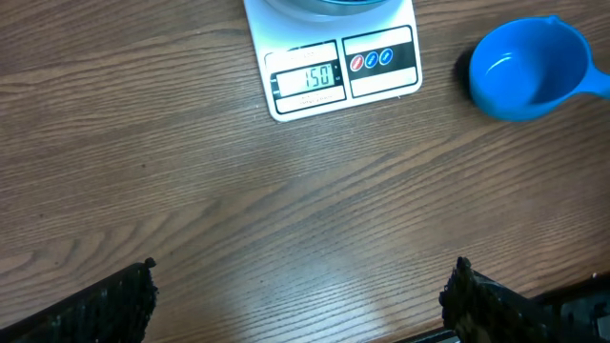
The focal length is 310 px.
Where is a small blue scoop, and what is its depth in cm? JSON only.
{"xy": [529, 70], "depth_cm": 30.6}
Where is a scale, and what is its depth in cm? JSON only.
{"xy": [333, 70], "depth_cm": 29.1}
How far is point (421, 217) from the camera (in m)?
0.332
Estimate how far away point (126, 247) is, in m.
0.305
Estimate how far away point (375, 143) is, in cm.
32.0
